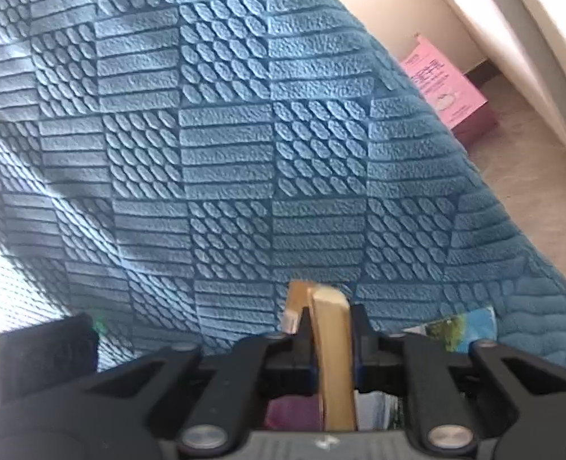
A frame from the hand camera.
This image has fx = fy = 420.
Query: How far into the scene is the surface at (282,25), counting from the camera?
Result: Around 7.9 inches
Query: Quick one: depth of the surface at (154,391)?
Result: Around 2.7 inches
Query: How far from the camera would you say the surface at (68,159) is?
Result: Around 10.8 inches
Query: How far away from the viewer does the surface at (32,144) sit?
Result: Around 10.7 inches
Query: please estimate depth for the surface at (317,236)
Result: Around 10.5 inches
